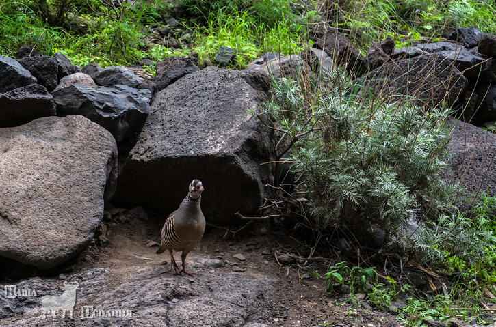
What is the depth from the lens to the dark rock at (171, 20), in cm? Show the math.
Opposite edges: (163, 15), (177, 25)
Physical size across the view ≈ 29.4 cm
Size in pixels = √((177 − 163)² + (25 − 15)²) = 17 px
Focal length ≈ 470 px
Distance = focal length × physical size / size in pixels = 470 × 29.4 / 17 = 812.8 cm
